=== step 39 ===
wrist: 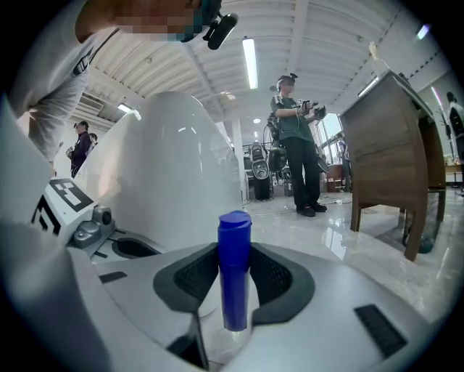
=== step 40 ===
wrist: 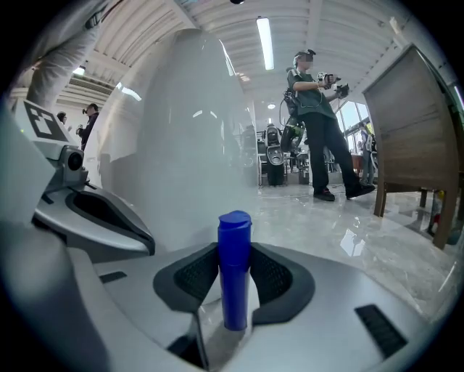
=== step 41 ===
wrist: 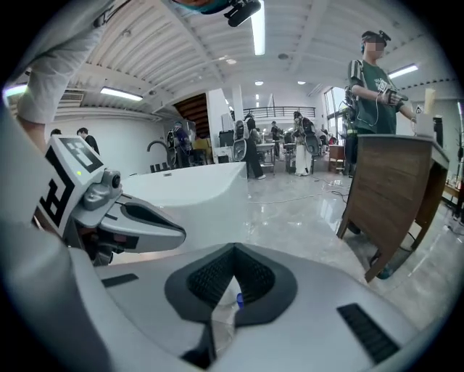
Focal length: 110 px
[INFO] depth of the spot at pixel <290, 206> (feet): 3.9
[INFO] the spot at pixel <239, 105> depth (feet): 8.4
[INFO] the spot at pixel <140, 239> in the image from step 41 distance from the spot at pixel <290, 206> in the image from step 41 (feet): 4.4
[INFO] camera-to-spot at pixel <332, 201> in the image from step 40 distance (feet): 2.5
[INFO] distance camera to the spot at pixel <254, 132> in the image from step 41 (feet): 7.2
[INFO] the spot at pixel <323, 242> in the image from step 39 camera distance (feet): 1.5
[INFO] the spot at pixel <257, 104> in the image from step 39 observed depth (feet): 9.7
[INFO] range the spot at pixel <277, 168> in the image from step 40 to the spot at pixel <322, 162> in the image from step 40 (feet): 4.6
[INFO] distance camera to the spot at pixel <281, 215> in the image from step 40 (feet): 2.0
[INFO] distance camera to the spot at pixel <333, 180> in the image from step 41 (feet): 6.1
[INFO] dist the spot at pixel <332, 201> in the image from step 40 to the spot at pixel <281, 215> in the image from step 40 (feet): 2.0
